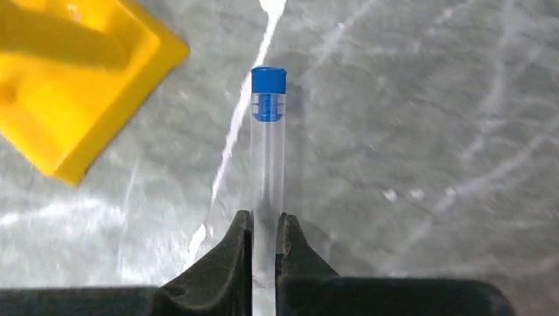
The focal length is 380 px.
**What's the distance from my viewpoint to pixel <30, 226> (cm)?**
approximately 17.2 centimeters

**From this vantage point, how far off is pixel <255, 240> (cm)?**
approximately 11.4 centimeters

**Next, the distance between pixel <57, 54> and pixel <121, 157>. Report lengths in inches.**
approximately 2.3 inches

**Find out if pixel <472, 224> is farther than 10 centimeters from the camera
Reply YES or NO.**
YES

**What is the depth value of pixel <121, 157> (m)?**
approximately 0.164 meters

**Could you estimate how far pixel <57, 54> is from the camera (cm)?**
approximately 11.3 centimeters

